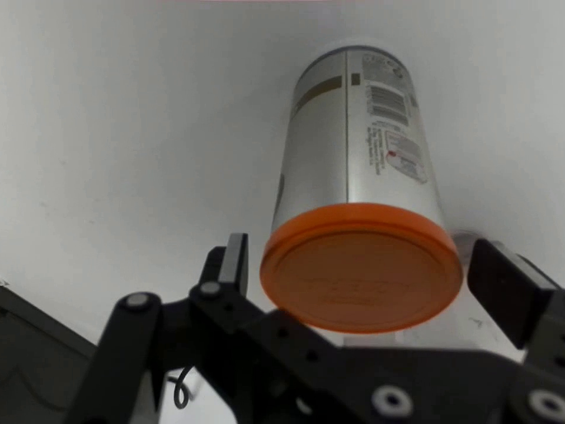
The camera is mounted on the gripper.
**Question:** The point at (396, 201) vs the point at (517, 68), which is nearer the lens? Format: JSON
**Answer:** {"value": "point at (396, 201)"}

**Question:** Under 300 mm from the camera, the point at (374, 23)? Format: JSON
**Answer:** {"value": true}

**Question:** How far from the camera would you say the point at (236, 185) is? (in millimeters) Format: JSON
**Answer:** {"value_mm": 315}

